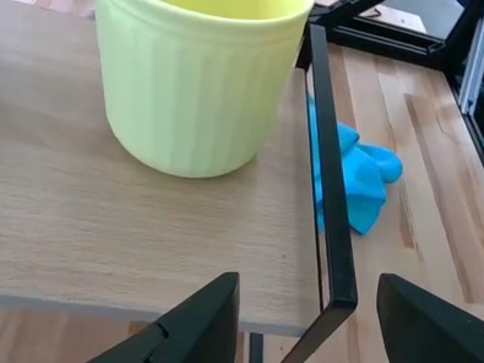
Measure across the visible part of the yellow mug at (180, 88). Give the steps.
Physical span ≈ 7.9 cm
Edges: (103, 88), (283, 88)
Apparent span = 283 − 103 = 180 px
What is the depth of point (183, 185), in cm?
20.0
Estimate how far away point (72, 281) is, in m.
0.159
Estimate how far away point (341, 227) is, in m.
0.166
